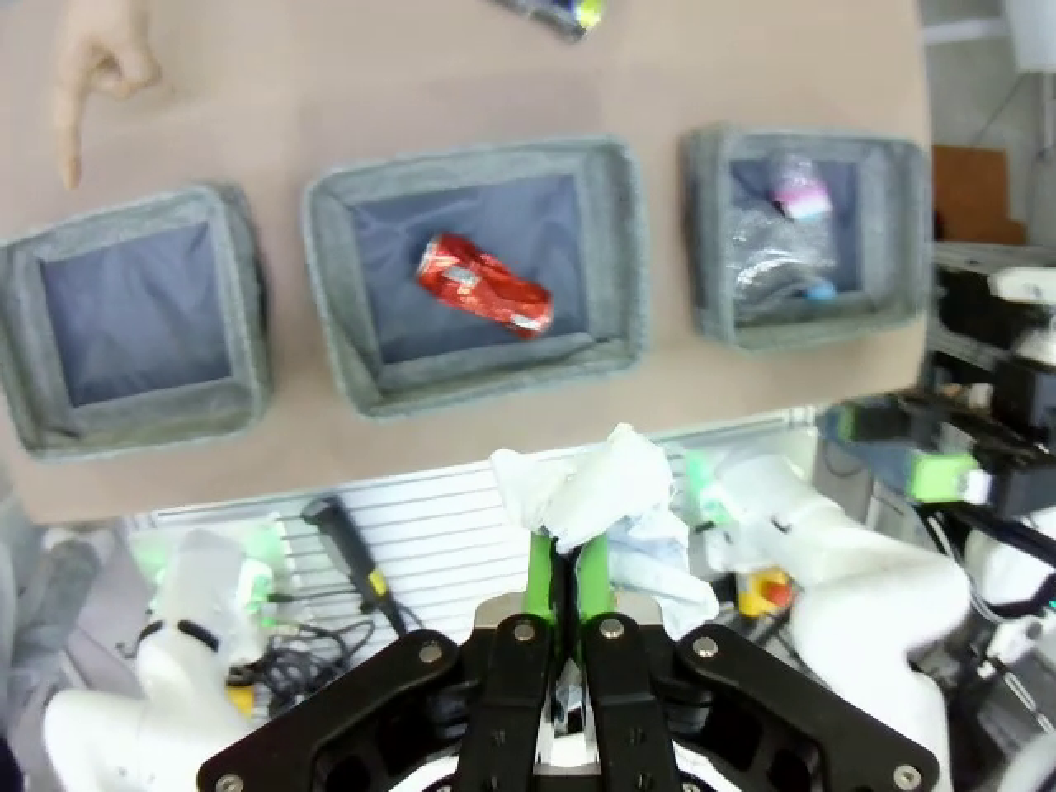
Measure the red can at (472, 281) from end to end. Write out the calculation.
Real span: about 12.9 cm
Edges: (425, 252), (547, 329)
Span in the image = sqrt((547 - 425)^2 + (329 - 252)^2) = 144 px
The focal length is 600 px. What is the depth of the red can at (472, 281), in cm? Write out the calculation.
Depth = focal length * real span / span in the image = 600 * 12.9 / 144 = 53.8 cm
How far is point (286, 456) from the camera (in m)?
0.588
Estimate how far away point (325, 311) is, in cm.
46.5
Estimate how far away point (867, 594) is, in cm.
55.0
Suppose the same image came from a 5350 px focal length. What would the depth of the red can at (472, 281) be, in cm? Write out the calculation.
Depth = focal length * real span / span in the image = 5350 * 12.9 / 144 = 479.3 cm
